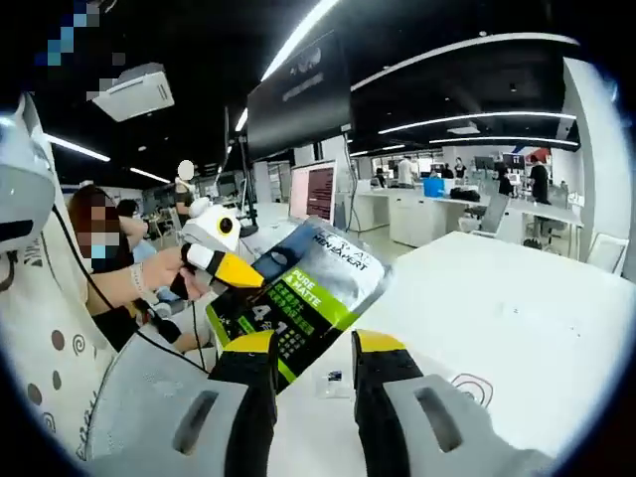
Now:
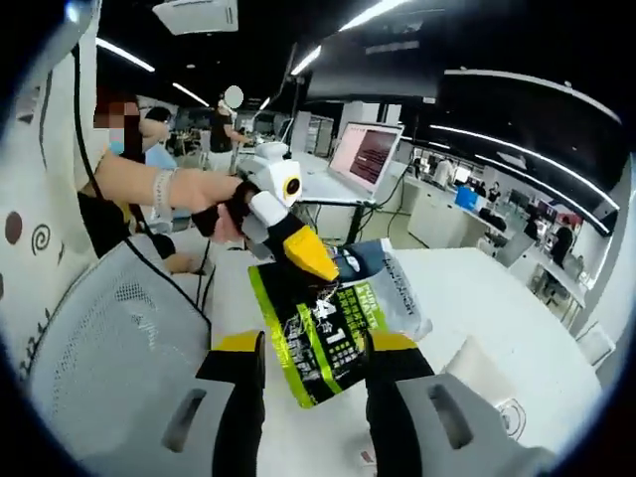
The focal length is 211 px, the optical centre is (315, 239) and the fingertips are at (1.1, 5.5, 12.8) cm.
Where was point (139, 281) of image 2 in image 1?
[157, 363]
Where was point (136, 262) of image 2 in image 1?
[150, 347]
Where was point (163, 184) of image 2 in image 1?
[138, 276]
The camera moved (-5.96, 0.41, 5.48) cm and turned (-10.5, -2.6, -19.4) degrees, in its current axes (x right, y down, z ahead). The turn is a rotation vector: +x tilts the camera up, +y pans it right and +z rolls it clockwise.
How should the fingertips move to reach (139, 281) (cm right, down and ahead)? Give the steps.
In image 1: (157, 363)
Lens distortion: too large to triangulate
Estimated depth ≈ 16.7 cm
Right of the camera ≈ -19.1 cm
Down from the camera ≈ 4.6 cm
Offset = (right, down, depth) − fingertips = (-19.1, 4.6, 16.7) − (1.1, 5.5, 12.8) = (-20.2, -0.9, 3.9) cm
Would the fingertips close on that exact spot? no
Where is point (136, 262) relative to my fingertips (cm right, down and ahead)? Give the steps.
In image 1: (150, 347)
Lens distortion: too large to triangulate
Estimated depth ≈ 16.8 cm
Right of the camera ≈ -19.5 cm
Down from the camera ≈ 2.6 cm
Offset = (right, down, depth) − fingertips = (-19.5, 2.6, 16.8) − (1.1, 5.5, 12.8) = (-20.6, -2.9, 4.0) cm
Would the fingertips close on that exact spot? no
